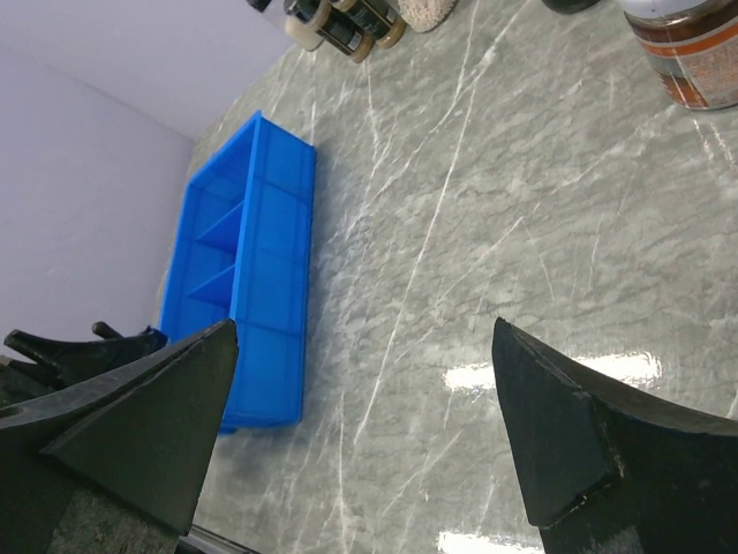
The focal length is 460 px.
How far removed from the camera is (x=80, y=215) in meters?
0.819

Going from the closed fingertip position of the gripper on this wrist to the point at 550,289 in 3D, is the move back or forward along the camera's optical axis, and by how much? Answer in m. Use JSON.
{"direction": "forward", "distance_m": 0.144}

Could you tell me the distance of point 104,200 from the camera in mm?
854

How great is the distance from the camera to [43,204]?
783 mm

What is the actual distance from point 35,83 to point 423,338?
895 mm

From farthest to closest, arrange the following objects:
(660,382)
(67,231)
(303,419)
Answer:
(67,231), (303,419), (660,382)

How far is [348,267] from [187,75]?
2.004 feet

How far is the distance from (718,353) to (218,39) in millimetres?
806

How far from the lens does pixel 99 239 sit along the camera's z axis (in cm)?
83.3

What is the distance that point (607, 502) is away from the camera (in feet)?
0.243

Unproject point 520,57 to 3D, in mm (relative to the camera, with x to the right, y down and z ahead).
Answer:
(117, -179, 370)

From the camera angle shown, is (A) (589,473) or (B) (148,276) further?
(B) (148,276)

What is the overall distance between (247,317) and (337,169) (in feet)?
0.682

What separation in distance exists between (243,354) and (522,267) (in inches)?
9.81

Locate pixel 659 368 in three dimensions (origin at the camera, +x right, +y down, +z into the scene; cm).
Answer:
(14.8, 4.9, 23.6)

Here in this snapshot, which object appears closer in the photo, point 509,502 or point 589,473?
point 589,473

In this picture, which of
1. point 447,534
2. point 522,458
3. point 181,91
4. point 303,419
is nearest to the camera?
point 522,458

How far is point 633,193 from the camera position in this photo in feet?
0.893

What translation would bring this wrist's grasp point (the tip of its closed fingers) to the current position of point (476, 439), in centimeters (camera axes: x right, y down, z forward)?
(7.1, 9.0, 15.0)

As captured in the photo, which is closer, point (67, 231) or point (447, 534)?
point (447, 534)

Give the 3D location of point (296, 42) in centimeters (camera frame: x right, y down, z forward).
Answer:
(-12.0, -34.6, 66.9)

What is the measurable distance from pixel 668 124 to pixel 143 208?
2.965 feet

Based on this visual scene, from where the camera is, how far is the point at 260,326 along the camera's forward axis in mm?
424

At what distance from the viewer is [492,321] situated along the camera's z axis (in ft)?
1.039

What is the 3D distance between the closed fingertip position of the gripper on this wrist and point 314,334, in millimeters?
322

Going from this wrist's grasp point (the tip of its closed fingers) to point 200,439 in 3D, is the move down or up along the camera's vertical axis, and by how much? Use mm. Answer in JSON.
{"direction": "down", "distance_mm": 25}

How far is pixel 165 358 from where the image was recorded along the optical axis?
0.350ft
